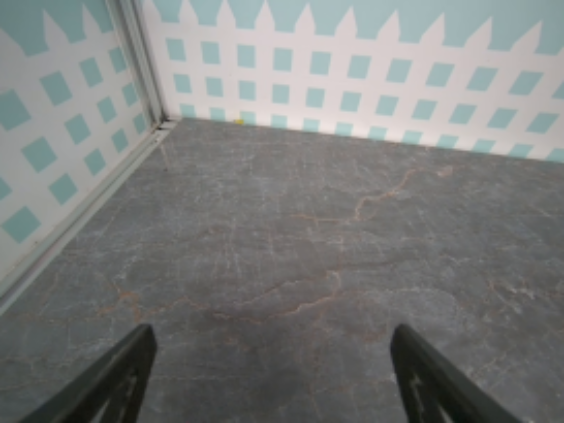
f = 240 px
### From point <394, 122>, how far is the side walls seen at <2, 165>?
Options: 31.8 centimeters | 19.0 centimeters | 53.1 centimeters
53.1 centimeters

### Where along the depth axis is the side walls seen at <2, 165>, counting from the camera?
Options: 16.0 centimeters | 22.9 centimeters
22.9 centimeters

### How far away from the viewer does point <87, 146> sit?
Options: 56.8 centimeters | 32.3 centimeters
32.3 centimeters

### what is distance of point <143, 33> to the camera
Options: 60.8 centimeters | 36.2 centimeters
36.2 centimeters

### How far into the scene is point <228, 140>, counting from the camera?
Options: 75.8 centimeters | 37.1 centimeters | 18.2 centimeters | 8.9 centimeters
37.1 centimeters

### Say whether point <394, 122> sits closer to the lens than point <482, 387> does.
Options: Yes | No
No

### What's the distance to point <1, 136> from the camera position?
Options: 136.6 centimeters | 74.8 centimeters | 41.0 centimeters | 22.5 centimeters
22.5 centimeters

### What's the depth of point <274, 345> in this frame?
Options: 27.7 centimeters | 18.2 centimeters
18.2 centimeters

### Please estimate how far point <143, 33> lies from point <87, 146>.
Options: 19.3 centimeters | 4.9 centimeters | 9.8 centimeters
19.3 centimeters

